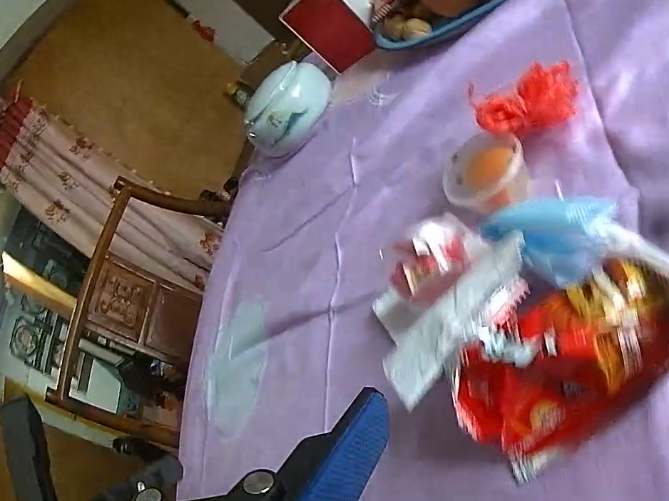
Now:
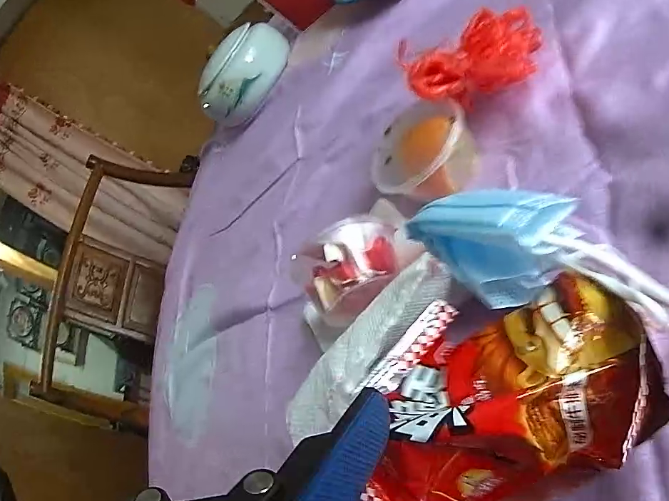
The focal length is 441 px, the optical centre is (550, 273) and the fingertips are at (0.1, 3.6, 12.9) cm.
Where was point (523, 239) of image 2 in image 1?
[582, 229]
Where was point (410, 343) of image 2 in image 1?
[496, 310]
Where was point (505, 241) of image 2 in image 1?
[572, 231]
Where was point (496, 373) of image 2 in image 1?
[564, 327]
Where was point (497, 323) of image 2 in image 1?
[560, 295]
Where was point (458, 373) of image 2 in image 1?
[531, 333]
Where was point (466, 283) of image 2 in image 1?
[535, 266]
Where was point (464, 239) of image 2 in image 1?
[538, 230]
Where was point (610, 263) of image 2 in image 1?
[646, 249]
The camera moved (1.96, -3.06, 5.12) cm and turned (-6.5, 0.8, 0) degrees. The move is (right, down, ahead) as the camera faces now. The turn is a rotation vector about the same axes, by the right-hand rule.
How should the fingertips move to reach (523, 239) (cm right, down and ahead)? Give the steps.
Same point in image 1: (582, 229)
Lens distortion: small
Without the rotation = (582, 229) rotated by (6.5, -0.8, 0) degrees = (576, 178)
Disparity in y = 178 - 239 = -61 px
Pixels from centre = 178 - 273 = -95 px
Depth = (focal length * move down - pixels from centre * move ahead) / disparity = (441 * (-3.06) - (-95) * 5.12) / (-61) = (-1349.46 - (-486.4)) / (-61) = -863.06 / (-61) = 14.1 cm
Right of the camera = (x - centre x) * depth / focal length = (523 - 550) * 14.1 / 441 = -0.9 cm
Down from the camera = (y - centre y) * depth / focal length = (239 - 273) * 14.1 / 441 = -1.1 cm
Offset = (right, down, depth) - fingertips = (-0.9, -1.1, 14.1) - (0.1, 3.6, 12.9) = (-1.0, -4.7, 1.2) cm
Between the fingers? no
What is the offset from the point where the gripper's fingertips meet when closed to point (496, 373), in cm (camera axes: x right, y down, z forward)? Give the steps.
Same point in image 1: (564, 327)
Lens distortion: small
Without the rotation = (564, 327) rotated by (6.5, -0.8, 0) degrees = (558, 277)
Disparity in y = 277 - 373 = -96 px
Pixels from centre = 277 - 273 = 4 px
Depth = (focal length * move down - pixels from centre * move ahead) / disparity = (441 * (-3.06) - 4 * 5.12) / (-96) = (-1349.46 - 20.48) / (-96) = -1369.94 / (-96) = 14.3 cm
Right of the camera = (x - centre x) * depth / focal length = (496 - 550) * 14.3 / 441 = -1.8 cm
Down from the camera = (y - centre y) * depth / focal length = (373 - 273) * 14.3 / 441 = 3.2 cm
Offset = (right, down, depth) - fingertips = (-1.8, 3.2, 14.3) - (0.1, 3.6, 12.9) = (-1.9, -0.4, 1.4) cm
Between the fingers? maybe
